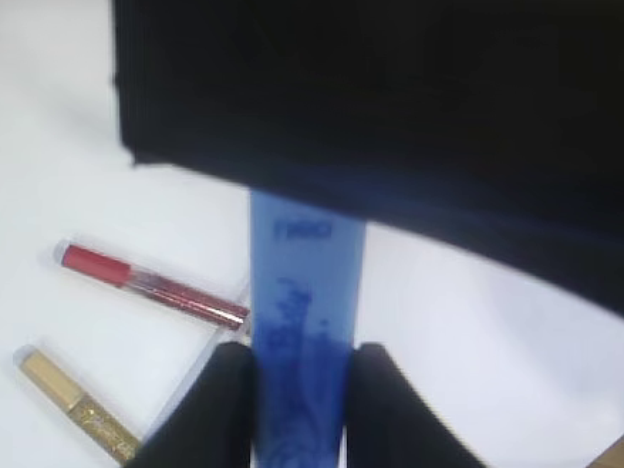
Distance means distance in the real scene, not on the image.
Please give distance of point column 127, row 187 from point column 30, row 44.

About 3.4 inches.

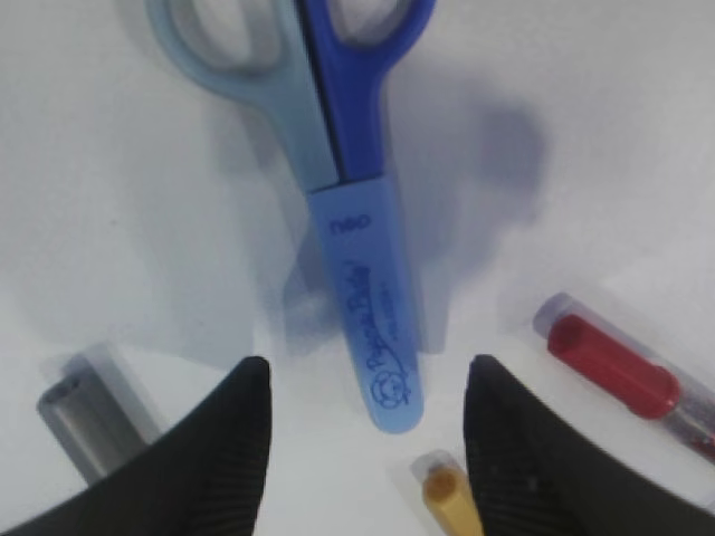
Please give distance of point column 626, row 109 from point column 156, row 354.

About 4.8 inches.

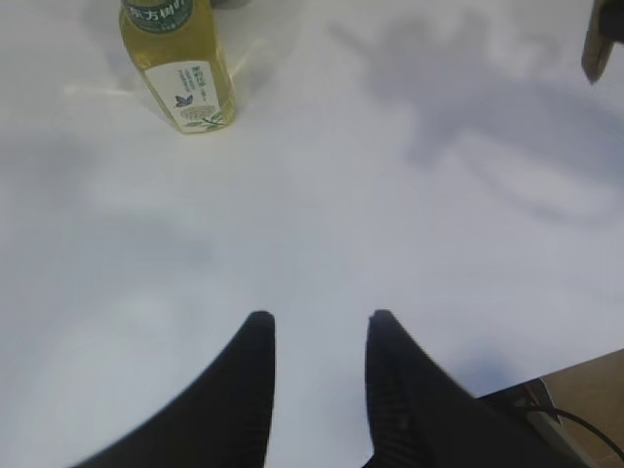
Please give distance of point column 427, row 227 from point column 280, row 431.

About 8.5 inches.

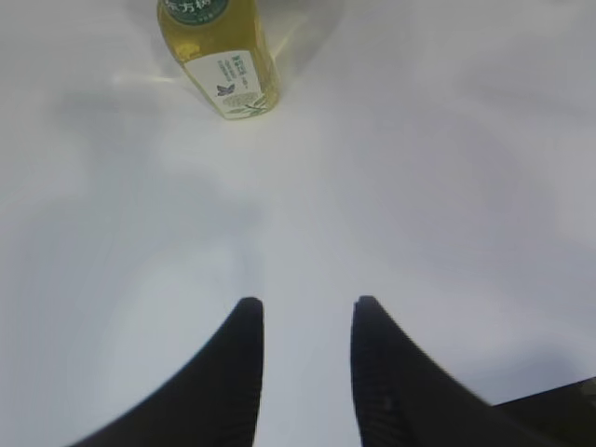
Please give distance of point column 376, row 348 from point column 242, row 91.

About 11.6 inches.

